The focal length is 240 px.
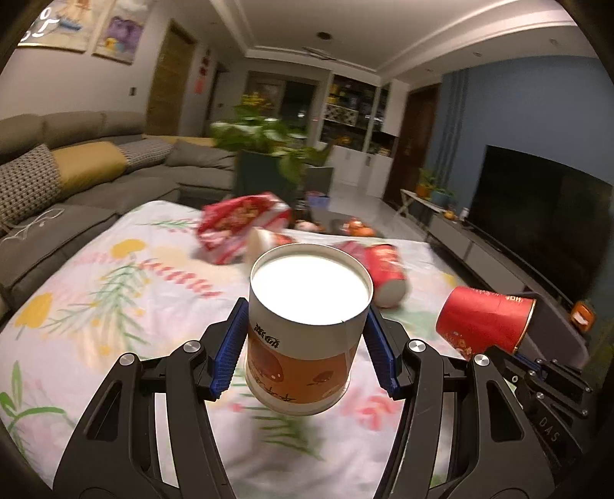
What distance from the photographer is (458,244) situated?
1696 millimetres

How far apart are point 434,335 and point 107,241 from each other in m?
0.499

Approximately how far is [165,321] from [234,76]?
5.146 m

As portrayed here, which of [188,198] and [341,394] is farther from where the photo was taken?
[188,198]

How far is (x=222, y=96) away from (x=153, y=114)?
2423 millimetres

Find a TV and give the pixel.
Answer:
(544, 218)

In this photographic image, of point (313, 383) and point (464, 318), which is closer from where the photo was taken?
point (313, 383)

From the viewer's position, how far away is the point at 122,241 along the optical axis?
28.7cm

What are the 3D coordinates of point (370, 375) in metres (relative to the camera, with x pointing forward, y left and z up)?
(0.203, -0.067, -0.132)

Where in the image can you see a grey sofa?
(96, 180)

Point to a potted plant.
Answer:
[265, 150]

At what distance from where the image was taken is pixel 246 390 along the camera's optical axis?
0.556 feet

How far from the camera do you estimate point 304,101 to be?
4146 millimetres

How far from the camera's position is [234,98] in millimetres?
3950

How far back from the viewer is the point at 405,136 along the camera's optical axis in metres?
3.552

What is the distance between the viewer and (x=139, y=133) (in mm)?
1618

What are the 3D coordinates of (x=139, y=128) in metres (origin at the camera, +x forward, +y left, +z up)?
(1.573, 1.542, 1.084)

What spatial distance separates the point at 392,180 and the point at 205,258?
4.126m

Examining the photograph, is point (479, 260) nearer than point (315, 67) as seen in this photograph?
Yes

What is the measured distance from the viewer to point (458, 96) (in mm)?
2049
